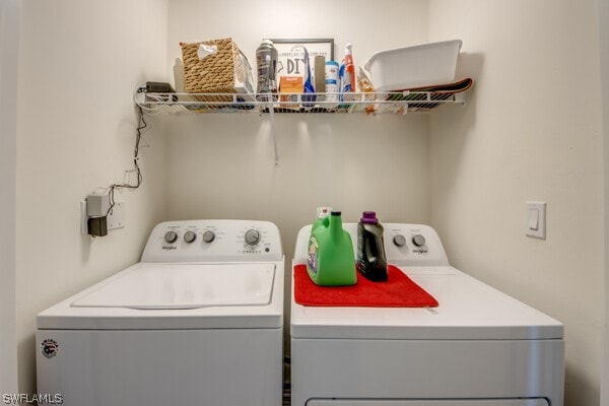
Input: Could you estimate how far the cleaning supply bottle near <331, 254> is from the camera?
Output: 1.038 meters
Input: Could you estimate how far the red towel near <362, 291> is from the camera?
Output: 0.999 meters
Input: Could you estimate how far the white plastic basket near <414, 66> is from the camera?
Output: 1.196 meters
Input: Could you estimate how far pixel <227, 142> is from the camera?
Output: 1.605 meters
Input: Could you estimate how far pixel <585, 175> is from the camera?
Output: 0.811 meters
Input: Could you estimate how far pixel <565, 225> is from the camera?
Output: 0.857 meters
